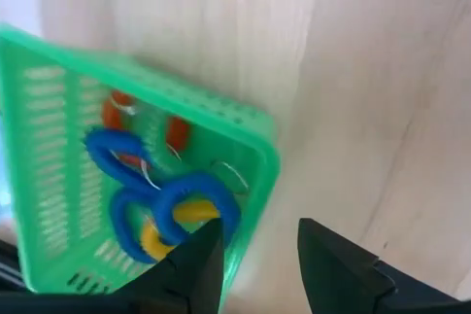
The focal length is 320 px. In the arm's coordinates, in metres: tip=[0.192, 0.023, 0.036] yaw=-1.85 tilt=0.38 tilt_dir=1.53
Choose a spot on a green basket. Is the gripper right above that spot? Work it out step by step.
Green basket: pixel (56, 81)
Spot straight below the gripper: (291, 175)
Offset right in the image ≈ -0.095 m
Offset up in the image ≈ 0.046 m
Image right, in the arm's axes = (cos(yaw), sin(yaw)) = (cos(-1.85), sin(-1.85)) = (-0.276, -0.961)
Image up, in the arm's axes = (-sin(yaw), cos(yaw)) = (0.961, -0.276)
Move = offset right · image right + offset up · image up = -0.095 · (-0.276, -0.961) + 0.046 · (0.961, -0.276) = (0.070, 0.079) m
New position = tip + move = (0.192, 0.023) + (0.070, 0.079) = (0.262, 0.102) m
Distance to move = √(0.070² + 0.079²) = 0.106 m
Lined up (within 0.02 m)? 0.106 ≥ 0.02, so no
